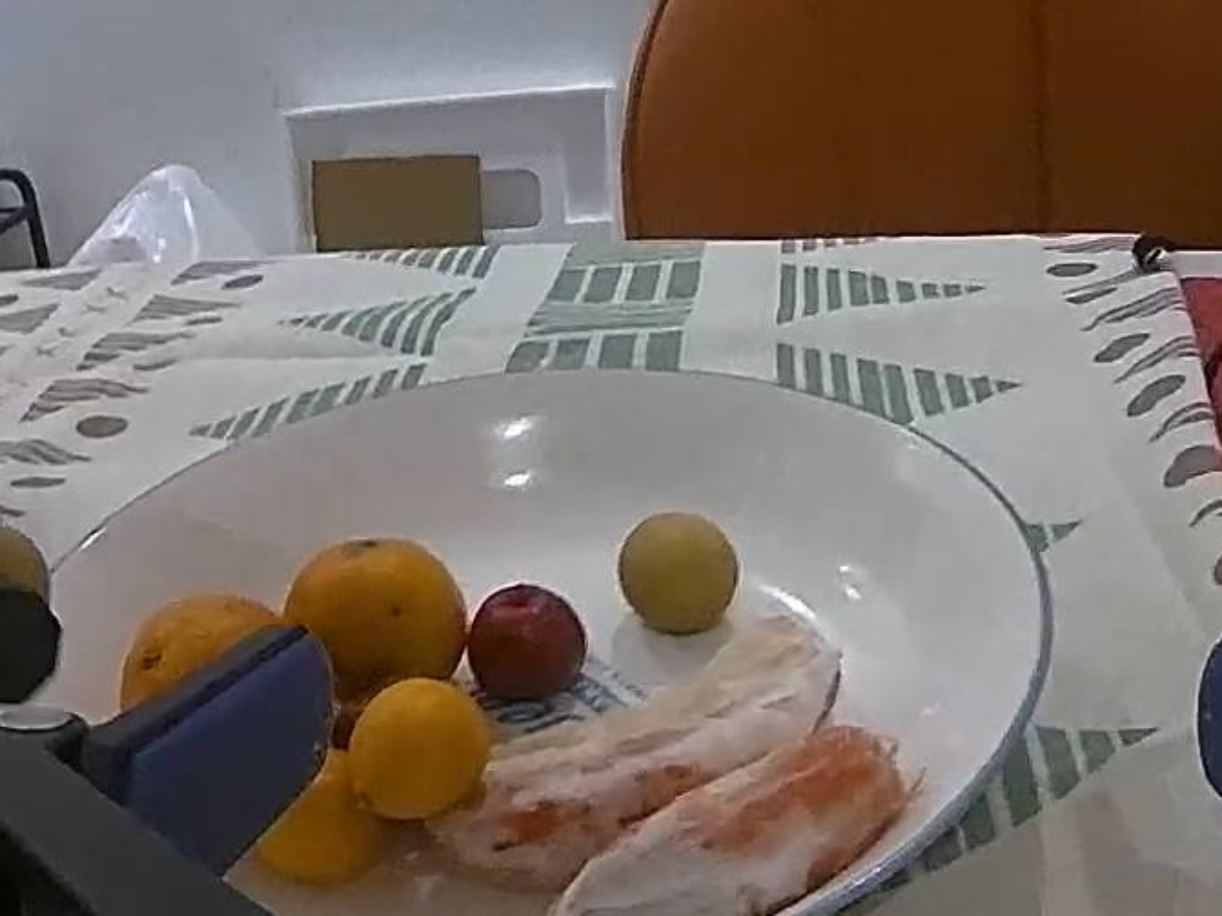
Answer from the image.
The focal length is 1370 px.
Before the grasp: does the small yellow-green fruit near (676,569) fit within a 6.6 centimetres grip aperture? Yes.
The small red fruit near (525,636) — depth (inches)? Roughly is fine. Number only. 11
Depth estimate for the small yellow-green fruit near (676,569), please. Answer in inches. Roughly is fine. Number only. 11
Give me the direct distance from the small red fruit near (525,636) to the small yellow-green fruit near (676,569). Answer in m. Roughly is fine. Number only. 0.04
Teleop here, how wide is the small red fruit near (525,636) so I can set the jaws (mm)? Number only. 25
